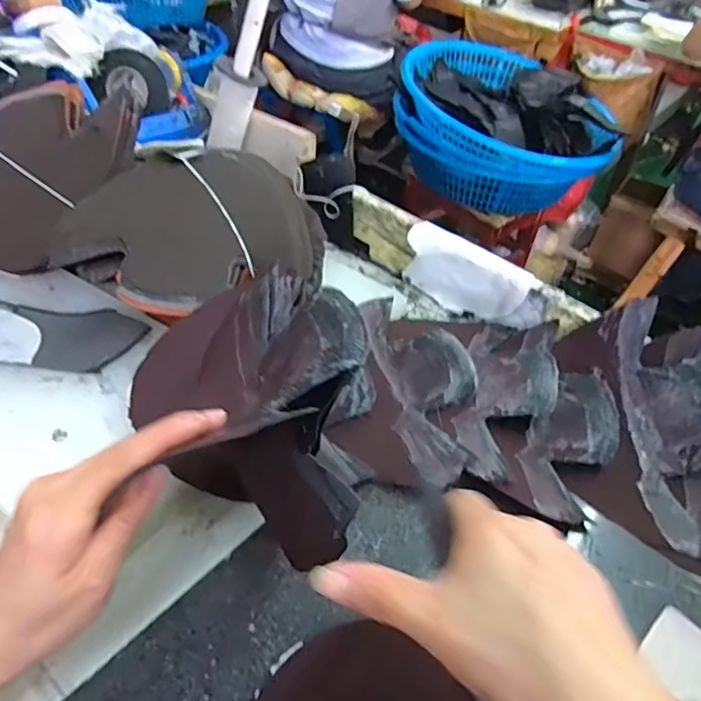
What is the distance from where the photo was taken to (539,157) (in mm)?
1133

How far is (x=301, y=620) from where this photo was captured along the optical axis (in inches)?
14.13

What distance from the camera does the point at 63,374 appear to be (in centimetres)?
47.4

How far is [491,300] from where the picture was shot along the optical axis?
1.903 feet

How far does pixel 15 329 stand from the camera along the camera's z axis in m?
0.50

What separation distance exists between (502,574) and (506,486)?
21.4 cm

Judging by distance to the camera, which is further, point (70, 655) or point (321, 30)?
point (321, 30)

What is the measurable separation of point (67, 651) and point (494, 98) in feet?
4.43

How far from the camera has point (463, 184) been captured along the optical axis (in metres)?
1.26

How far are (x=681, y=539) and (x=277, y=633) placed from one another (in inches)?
12.58

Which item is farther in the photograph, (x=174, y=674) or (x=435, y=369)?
(x=435, y=369)

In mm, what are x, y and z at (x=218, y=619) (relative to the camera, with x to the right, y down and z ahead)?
(-84, 171, 356)

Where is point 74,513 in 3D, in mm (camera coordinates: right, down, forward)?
(-117, 69, 237)

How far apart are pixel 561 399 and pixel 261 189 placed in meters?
0.34

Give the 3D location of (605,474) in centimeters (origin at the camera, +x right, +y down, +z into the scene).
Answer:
(22.2, 10.8, 48.5)

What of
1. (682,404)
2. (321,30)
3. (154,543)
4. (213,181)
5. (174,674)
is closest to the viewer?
(174,674)

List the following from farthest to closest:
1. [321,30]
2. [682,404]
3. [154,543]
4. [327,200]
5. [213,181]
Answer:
[321,30], [327,200], [213,181], [682,404], [154,543]

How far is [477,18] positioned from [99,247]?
4.424ft

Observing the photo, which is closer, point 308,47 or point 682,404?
point 682,404

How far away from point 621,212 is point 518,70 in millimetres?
595

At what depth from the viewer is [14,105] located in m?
0.57

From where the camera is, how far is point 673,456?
476mm

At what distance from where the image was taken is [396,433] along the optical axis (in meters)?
0.46
